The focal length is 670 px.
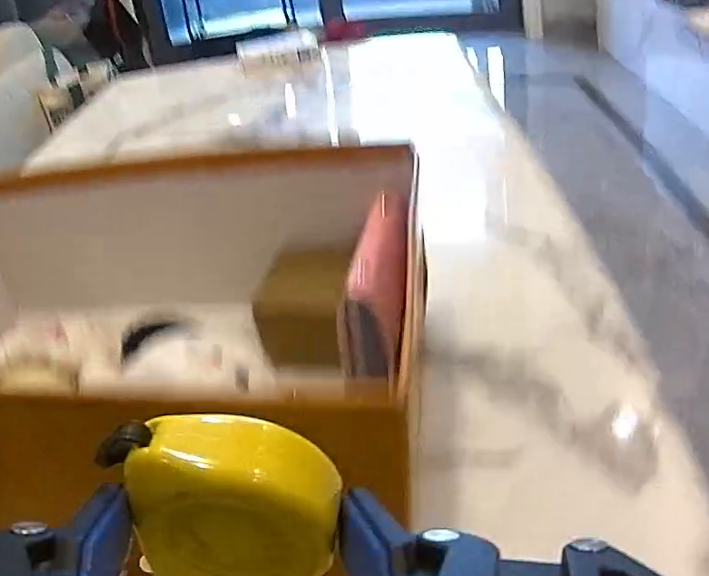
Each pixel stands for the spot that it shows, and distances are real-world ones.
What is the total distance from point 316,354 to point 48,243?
0.203 m

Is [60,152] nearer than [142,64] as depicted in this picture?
Yes

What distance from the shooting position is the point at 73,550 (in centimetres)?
9.0

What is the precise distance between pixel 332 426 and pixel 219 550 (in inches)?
2.97

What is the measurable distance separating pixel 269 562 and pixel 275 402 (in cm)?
7.0

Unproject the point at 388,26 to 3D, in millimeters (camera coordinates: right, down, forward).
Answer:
(184, -1161, 2894)

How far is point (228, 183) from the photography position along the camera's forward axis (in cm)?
39.7

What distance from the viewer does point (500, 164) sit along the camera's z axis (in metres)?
0.623

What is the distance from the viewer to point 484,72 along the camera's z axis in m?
2.337

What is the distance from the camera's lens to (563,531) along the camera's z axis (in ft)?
0.928

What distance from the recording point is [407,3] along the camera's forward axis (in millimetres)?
2944

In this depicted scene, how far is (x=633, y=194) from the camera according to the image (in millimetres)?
1457

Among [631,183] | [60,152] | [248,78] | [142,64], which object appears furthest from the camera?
[142,64]

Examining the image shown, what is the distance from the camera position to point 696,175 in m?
1.522

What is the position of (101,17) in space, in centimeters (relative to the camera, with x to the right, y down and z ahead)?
(-78.1, -88.9, 196.9)

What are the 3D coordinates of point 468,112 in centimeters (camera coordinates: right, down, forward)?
(13.4, -19.9, 75.3)

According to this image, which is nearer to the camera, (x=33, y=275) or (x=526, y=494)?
(x=526, y=494)

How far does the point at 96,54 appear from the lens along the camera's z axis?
78.21 inches

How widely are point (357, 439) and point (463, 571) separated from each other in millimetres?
115

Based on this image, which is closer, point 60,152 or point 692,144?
point 60,152

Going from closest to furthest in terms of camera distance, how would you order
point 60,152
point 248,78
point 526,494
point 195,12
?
point 526,494 < point 60,152 < point 248,78 < point 195,12

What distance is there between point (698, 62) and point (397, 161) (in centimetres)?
171.8

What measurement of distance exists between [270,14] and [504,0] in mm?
1039
